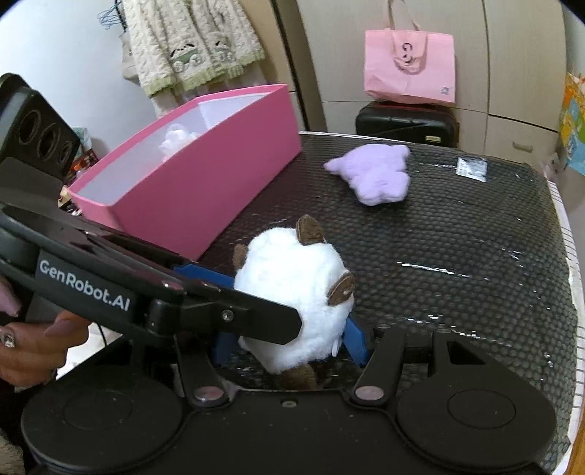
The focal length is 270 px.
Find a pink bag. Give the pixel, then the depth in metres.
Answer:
(410,66), 0.659 metres

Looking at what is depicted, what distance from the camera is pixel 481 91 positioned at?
666 millimetres

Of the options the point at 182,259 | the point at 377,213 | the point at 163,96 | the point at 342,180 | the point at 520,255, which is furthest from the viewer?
the point at 163,96

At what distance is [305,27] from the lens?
79.0 cm

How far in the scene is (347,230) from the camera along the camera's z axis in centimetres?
25.8

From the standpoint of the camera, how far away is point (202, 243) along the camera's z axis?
10.91 inches

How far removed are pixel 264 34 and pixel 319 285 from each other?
130.8cm

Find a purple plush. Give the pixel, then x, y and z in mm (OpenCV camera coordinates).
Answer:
(373, 172), at (87, -83, 261)

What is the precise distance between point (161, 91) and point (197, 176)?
33.96 inches

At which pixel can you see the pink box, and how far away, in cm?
(205, 172), 25.4 cm

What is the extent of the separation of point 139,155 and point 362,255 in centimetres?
35.8

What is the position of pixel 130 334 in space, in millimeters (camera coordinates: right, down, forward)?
(-45, 23, 67)

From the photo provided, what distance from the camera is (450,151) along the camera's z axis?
310 millimetres

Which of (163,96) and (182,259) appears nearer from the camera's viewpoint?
(182,259)

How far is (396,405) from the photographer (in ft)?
0.163

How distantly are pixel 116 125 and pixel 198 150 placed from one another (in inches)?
56.25

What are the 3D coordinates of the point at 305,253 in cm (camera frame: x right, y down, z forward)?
(0.9, 0.0, 13.6)

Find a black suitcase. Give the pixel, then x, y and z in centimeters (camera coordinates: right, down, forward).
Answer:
[406,122], at (37.6, -41.5, 73.7)

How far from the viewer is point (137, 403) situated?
48 millimetres

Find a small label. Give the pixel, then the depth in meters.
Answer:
(472, 168), 0.279 meters

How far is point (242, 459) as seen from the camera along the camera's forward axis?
0.037m

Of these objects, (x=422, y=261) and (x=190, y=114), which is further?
(x=190, y=114)
